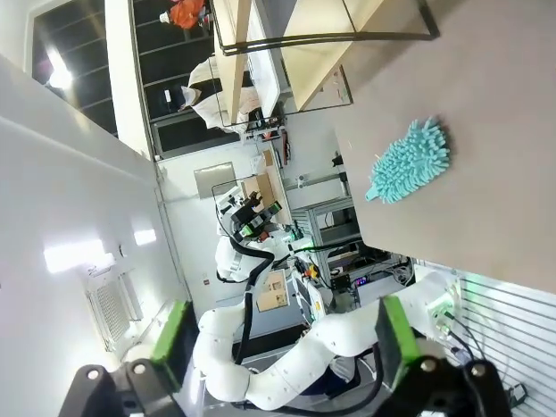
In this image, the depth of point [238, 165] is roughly 6.00 m.
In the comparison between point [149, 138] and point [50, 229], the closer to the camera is point [50, 229].
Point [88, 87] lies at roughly 4.39 m from the camera.
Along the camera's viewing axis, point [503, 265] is 0.44 m out.
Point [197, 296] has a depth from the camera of 5.58 m.
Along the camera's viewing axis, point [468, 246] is 0.52 m out.
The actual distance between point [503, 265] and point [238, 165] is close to 5.74 m.
